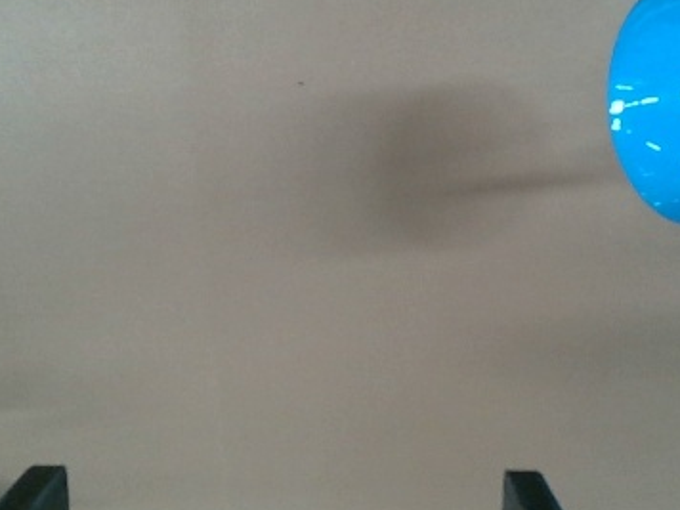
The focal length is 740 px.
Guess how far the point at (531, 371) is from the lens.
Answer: 59.9 cm
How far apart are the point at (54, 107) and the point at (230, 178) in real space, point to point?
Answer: 14.6 cm
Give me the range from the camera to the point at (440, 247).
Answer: 57.9 cm
